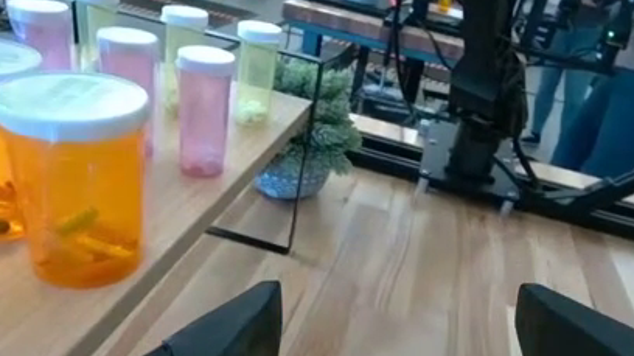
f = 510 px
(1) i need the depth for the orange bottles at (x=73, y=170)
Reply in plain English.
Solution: The z-distance from the camera to the orange bottles at (x=73, y=170) is 6.1 inches.
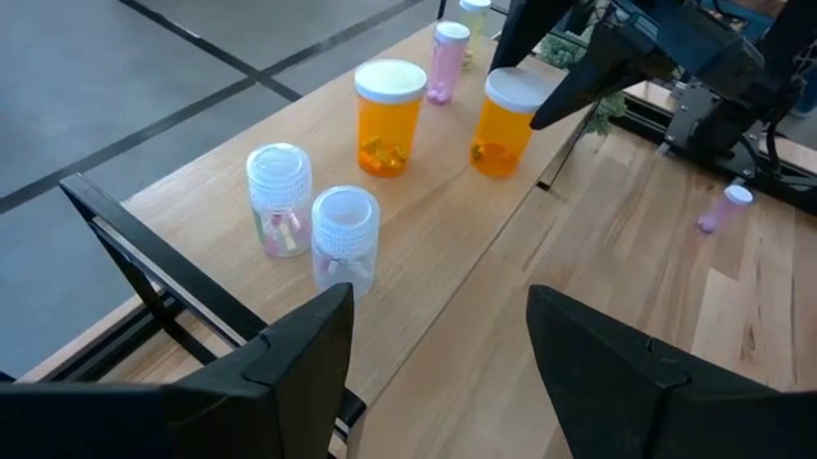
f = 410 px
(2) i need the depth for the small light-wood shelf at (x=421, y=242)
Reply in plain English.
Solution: The z-distance from the camera to the small light-wood shelf at (x=421, y=242) is 10.6 inches.
